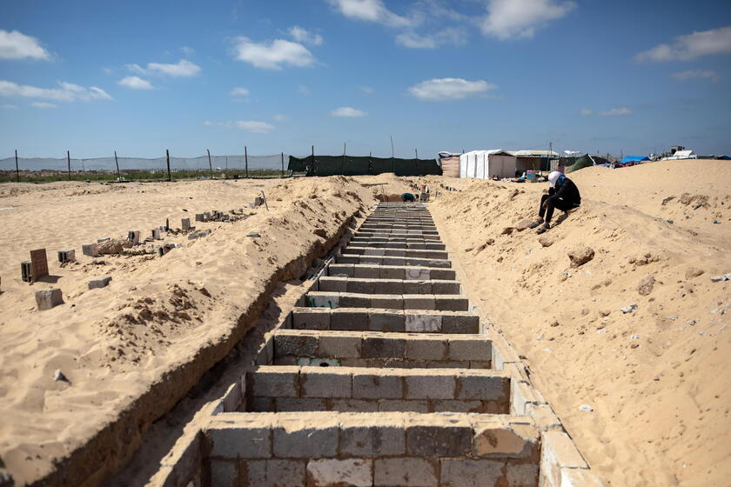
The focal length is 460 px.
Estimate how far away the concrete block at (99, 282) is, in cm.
516.4
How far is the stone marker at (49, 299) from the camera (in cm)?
467.2
